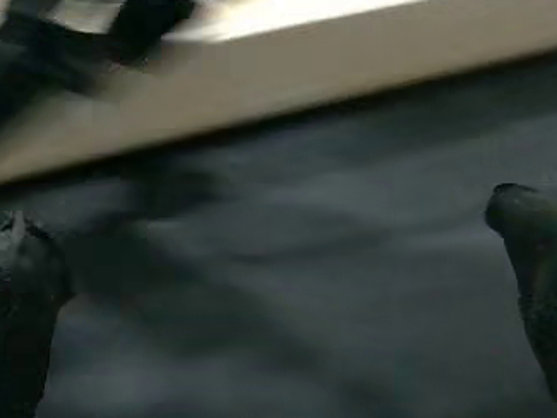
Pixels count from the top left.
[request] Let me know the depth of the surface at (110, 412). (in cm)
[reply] approximately 15.6 cm
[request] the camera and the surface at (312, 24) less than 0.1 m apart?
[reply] no
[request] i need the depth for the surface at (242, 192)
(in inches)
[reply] approximately 8.4 in
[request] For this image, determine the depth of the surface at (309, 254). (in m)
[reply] approximately 0.193 m
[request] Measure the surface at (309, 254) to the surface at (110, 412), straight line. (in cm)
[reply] approximately 6.7 cm
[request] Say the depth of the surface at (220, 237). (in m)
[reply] approximately 0.198 m
